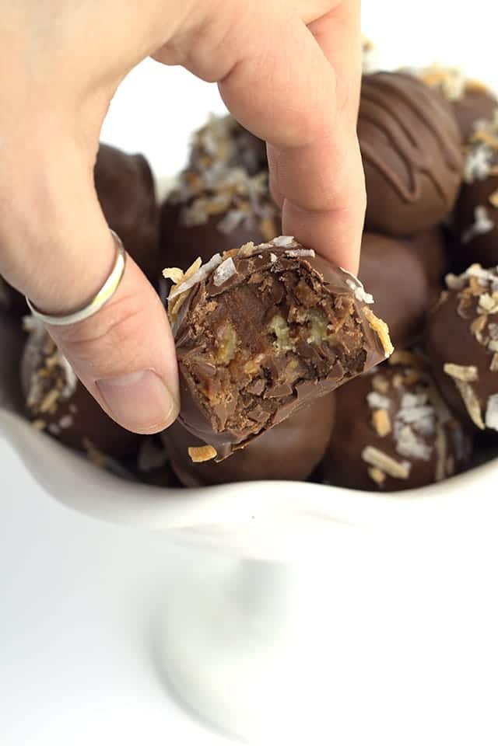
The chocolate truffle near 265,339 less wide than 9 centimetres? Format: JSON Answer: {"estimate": true}
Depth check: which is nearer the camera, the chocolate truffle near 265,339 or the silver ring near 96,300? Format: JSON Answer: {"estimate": "silver ring"}
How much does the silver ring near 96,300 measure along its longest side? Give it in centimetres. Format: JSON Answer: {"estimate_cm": 1.8}
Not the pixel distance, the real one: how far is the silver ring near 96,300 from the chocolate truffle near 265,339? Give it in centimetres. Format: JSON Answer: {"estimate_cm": 5.0}
